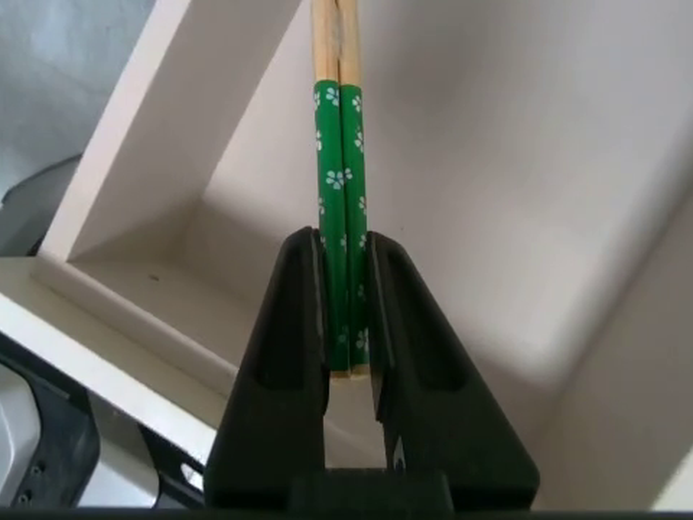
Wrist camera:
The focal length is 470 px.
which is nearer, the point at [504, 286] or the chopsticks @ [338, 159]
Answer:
The chopsticks @ [338, 159]
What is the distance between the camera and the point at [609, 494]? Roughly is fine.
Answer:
Around 10 inches
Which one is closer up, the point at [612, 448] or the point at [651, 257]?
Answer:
The point at [612, 448]
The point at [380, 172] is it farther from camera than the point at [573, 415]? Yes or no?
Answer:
Yes
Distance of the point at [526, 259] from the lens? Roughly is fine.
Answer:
Around 15 inches
